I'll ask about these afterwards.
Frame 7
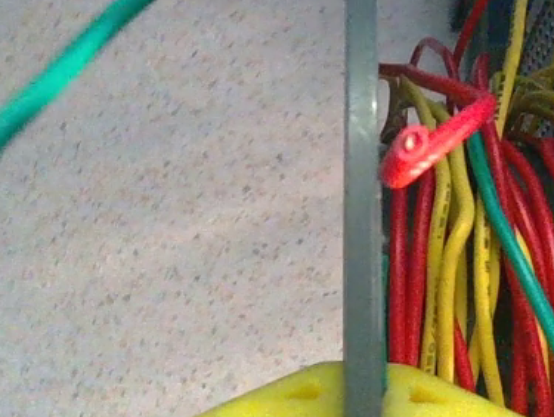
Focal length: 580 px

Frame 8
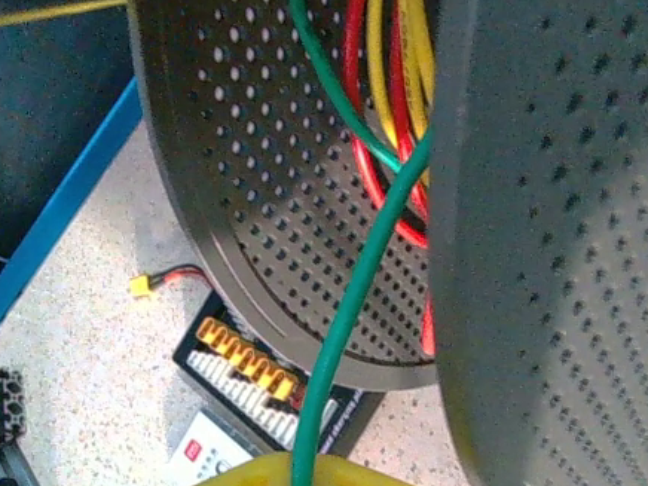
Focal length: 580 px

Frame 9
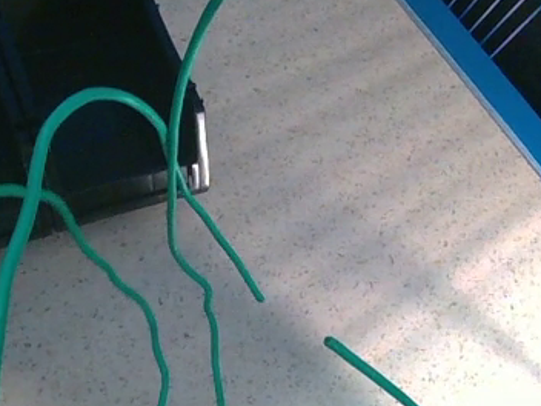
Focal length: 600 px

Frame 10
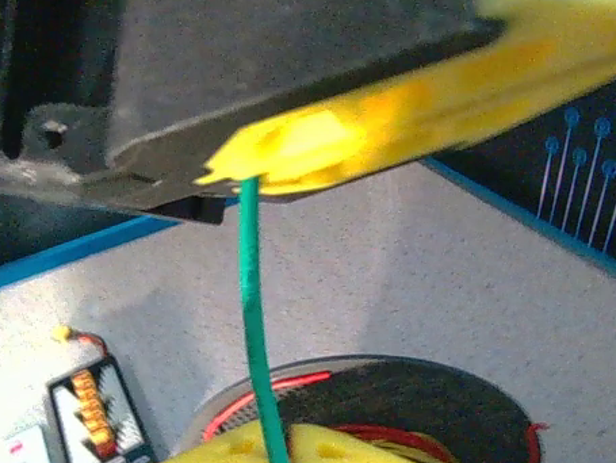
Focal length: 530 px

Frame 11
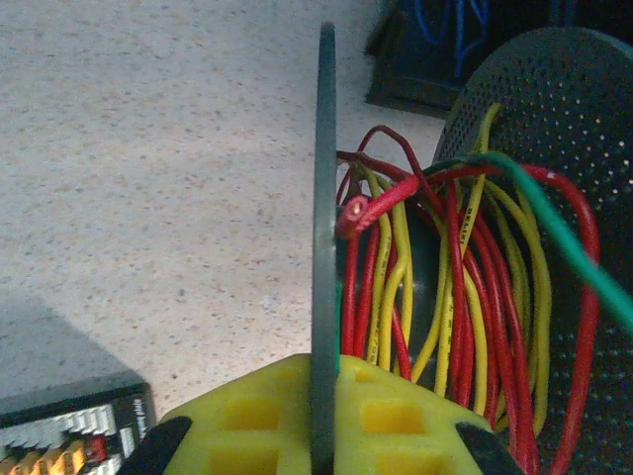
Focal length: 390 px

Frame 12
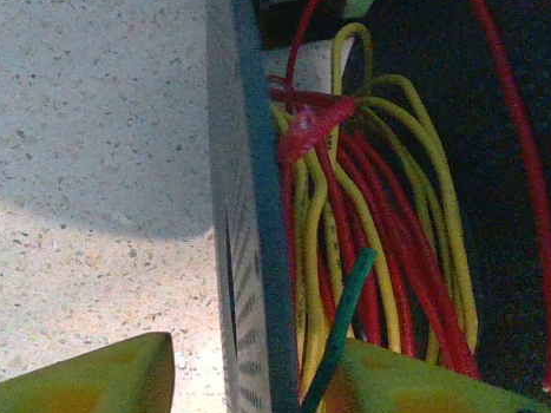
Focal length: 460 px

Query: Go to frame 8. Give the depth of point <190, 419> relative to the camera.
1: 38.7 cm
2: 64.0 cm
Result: 1
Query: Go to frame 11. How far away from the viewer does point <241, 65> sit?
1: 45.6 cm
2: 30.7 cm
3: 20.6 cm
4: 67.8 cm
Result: 2
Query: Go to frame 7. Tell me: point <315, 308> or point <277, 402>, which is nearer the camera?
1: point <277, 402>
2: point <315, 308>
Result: 1
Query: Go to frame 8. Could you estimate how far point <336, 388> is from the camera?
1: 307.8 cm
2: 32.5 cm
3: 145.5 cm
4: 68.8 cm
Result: 2
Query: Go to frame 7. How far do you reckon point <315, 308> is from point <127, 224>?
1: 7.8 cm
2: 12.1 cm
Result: 2
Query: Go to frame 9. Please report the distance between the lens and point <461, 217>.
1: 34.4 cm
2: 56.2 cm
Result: 2
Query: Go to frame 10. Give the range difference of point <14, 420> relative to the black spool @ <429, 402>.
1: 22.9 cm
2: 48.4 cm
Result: 1
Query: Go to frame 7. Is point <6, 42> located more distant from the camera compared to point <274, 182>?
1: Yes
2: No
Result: 1
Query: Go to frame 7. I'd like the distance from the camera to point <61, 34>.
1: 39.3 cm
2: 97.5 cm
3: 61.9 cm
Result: 1
